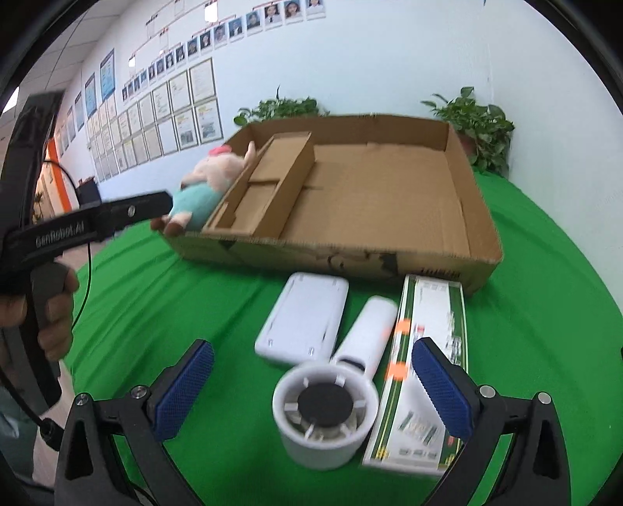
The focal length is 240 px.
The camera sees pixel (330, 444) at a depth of 10 cm.
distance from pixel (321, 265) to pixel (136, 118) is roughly 248 cm
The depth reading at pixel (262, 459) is 13 cm.
